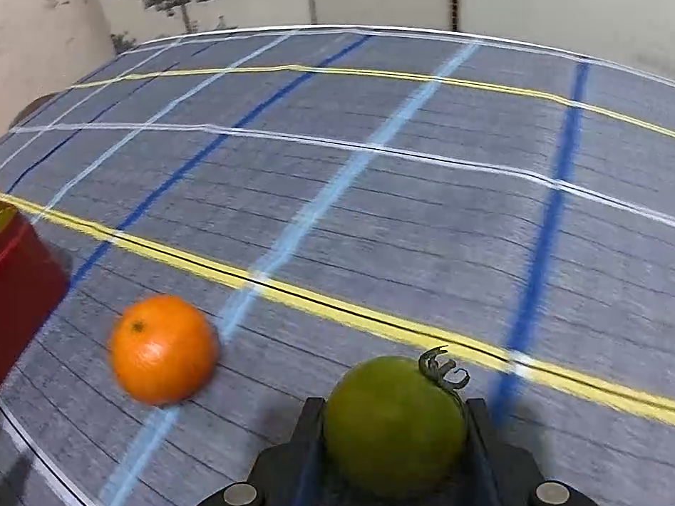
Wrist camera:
[request] open gripper how much for the green round fruit? Round it. Don't use digits.
[reply] three centimetres
